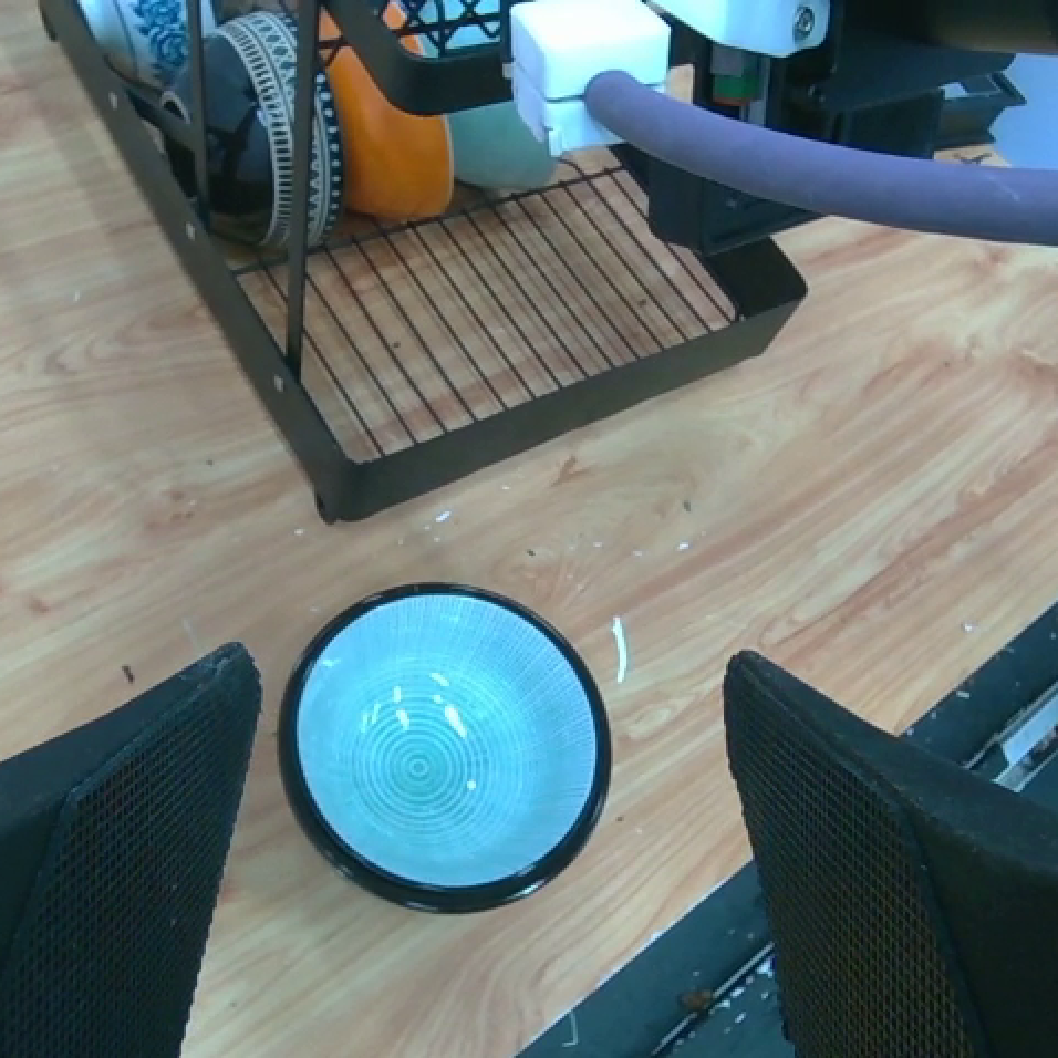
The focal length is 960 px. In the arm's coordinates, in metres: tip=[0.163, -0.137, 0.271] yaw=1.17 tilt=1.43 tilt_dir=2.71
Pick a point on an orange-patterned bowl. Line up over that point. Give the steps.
Orange-patterned bowl: at (401, 167)
Going straight down, the gripper lands at: (347, 934)
Gap right in the picture ≈ -0.013 m, ignoring height (the point only appears right of the landing spot because of the viewpoint)
Gap up in the picture ≈ 0.343 m
Picture right, in the arm's axes = (cos(yaw), sin(yaw)) = (cos(1.17), sin(1.17)) = (0.390, 0.921)
Picture up, in the arm's axes = (-sin(yaw), cos(yaw)) = (-0.921, 0.390)
Move = gap right × picture right + gap up × picture up = -0.013 × (0.390, 0.921) + 0.343 × (-0.921, 0.390) = (-0.321, 0.122) m
New position = tip + move = (0.163, -0.137) + (-0.321, 0.122) = (-0.158, -0.015) m
Length of the move = √((-0.321)² + 0.122²) = 0.343 m
Lined up already (within 0.02 m)? 0.343 ≥ 0.02, so no
